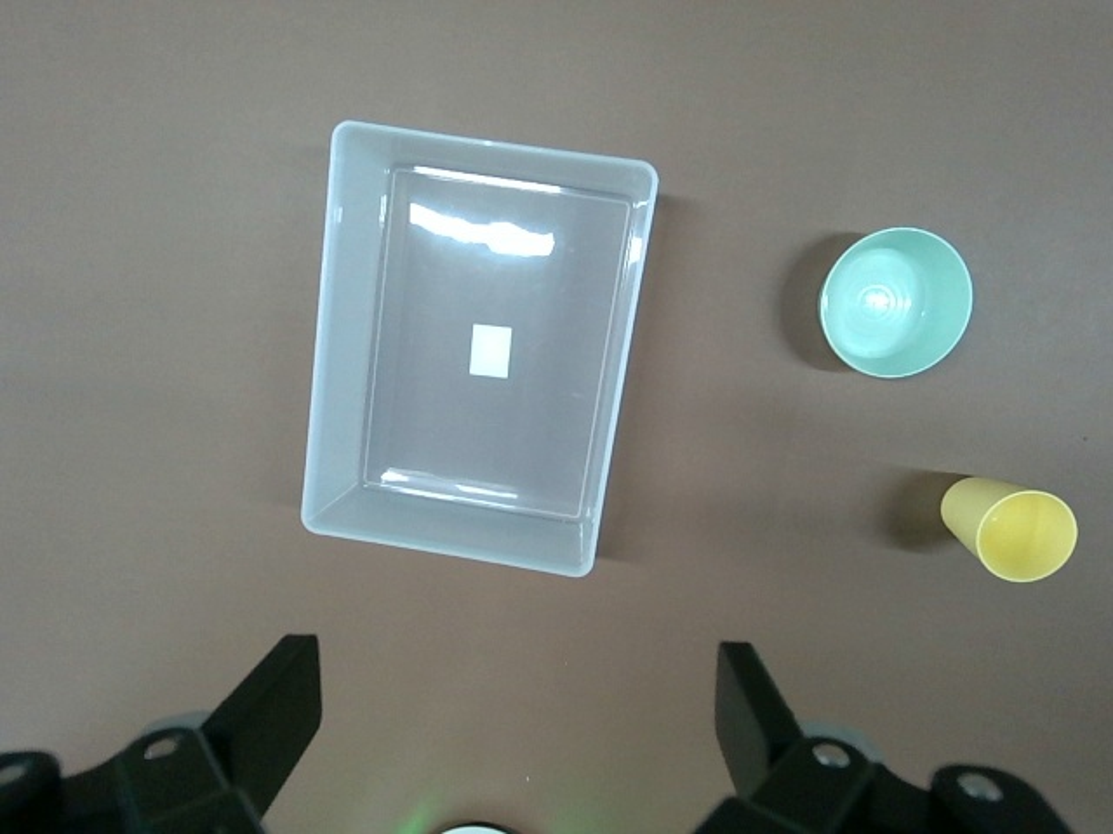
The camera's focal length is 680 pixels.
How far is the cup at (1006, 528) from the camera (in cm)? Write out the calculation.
Actual size ≈ 7.3 cm
Edge pixels: (995, 573), (1017, 486)
Size in the image = √((1017 − 995)² + (573 − 486)²) = 90 px
Depth = focal length × actual size ÷ size in the image = 680 × 7.3 ÷ 90 = 55.2 cm
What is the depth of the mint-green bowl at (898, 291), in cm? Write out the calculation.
Actual size ≈ 12.5 cm
Edge pixels: (895, 228), (895, 377)
Size in the image = 377 − 228 = 149 px
Depth = focal length × actual size ÷ size in the image = 680 × 12.5 ÷ 149 = 57.0 cm
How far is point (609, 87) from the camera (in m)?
0.567
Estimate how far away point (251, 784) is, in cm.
11.8
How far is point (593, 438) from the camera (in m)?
0.617
